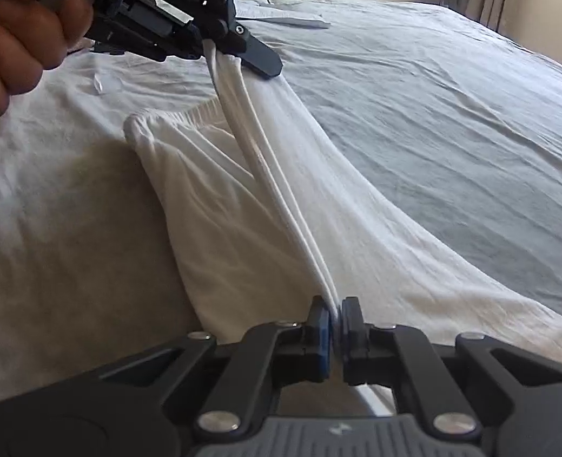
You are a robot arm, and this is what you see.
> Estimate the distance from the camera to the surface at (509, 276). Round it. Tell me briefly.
23 cm, roughly.
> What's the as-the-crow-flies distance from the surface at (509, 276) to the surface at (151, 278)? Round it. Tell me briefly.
Just about 22 cm.
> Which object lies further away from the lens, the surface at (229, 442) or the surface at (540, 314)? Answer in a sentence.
My answer is the surface at (540, 314).
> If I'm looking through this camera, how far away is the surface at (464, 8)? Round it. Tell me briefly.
About 214 cm.
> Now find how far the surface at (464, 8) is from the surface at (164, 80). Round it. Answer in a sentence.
My estimate is 250 cm.
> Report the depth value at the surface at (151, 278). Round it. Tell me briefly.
21 cm, roughly.
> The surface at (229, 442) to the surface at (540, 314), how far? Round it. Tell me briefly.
18 cm or so.
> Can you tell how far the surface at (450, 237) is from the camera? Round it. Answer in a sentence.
Its depth is about 26 cm.
